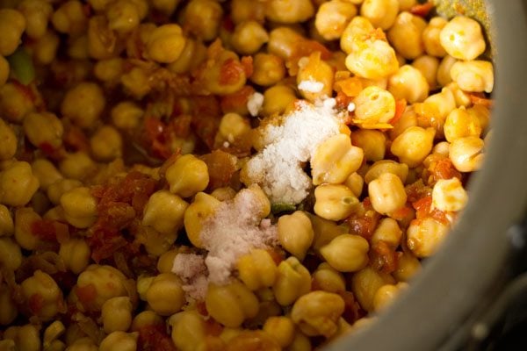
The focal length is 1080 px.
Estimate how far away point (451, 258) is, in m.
0.199
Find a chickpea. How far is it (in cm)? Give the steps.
Location: (318, 313)
Endpoints: (292, 319), (343, 306)
Size in pixels = sqrt((343 - 292)**2 + (319 - 306)**2) = 53 px
Actual size ~ 1.2 cm
Depth = focal length * actual size / size in pixels = 1080 * 1.2 / 53 = 24.5 cm
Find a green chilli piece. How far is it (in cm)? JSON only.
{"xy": [22, 66], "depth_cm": 28.5}
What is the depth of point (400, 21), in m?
0.283
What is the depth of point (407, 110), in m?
0.274
